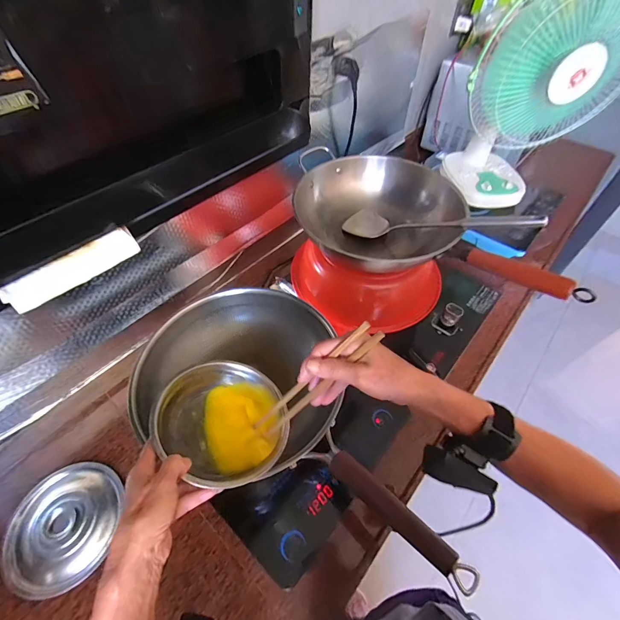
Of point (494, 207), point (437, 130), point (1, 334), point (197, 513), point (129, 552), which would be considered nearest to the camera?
point (129, 552)

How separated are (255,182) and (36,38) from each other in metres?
0.515

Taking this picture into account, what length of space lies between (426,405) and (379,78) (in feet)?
3.892

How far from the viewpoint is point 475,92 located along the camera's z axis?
0.685 metres

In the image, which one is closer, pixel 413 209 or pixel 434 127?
pixel 413 209

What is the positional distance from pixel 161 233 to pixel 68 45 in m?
0.387

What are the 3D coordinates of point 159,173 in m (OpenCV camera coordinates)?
(-0.370, -0.337, 0.793)

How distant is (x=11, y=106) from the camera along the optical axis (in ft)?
1.065

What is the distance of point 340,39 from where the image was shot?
2.232 ft

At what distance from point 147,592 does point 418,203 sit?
72.9 centimetres

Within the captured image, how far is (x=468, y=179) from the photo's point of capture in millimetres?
922

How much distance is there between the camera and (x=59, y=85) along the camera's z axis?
0.649 meters

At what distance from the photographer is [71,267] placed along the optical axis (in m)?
0.446

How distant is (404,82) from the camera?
104.6 centimetres

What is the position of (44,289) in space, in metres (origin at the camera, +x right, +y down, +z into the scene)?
(-0.352, -0.027, 0.427)

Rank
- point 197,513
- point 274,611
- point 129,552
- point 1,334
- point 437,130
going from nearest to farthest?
point 129,552 < point 274,611 < point 197,513 < point 1,334 < point 437,130

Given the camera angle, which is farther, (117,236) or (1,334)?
(1,334)

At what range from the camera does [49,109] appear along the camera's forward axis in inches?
25.81

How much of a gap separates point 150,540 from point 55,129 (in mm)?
801

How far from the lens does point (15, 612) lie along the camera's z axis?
0.437 meters

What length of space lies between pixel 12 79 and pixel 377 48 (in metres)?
1.076

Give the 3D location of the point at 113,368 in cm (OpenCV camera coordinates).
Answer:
(-40.9, 12.2, 67.2)

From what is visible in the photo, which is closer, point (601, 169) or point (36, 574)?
point (36, 574)
